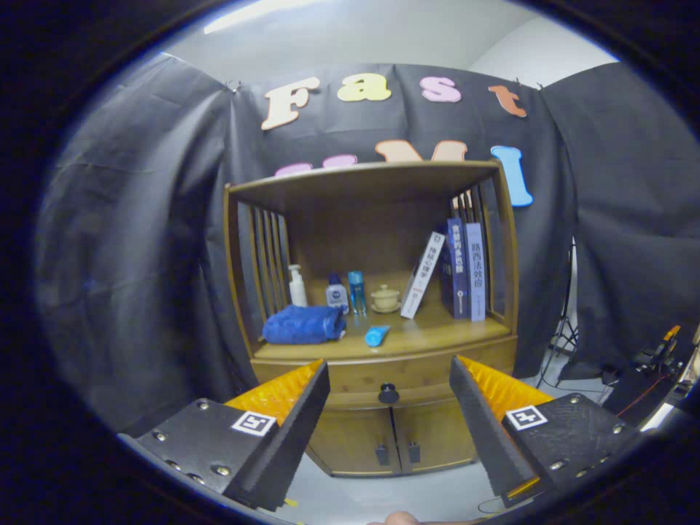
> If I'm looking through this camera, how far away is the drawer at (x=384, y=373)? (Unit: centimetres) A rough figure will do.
39 cm
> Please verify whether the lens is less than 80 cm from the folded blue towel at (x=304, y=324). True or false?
True
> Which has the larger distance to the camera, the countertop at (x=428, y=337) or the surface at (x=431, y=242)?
The surface at (x=431, y=242)
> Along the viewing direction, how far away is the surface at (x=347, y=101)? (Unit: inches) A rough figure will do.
31 in
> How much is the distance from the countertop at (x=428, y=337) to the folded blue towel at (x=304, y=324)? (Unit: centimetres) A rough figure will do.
26 cm
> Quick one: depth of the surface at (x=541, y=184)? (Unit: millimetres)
714 mm
